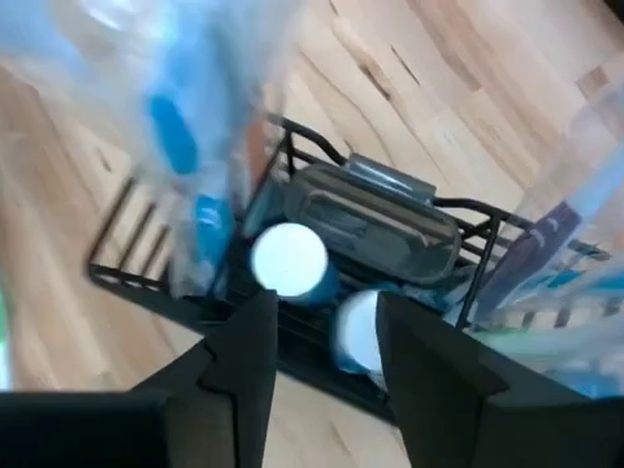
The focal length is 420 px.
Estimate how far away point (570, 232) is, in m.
0.111
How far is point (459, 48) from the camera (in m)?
0.253
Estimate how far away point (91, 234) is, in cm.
23.8
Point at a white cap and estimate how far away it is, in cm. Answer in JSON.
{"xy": [289, 260], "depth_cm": 12.8}
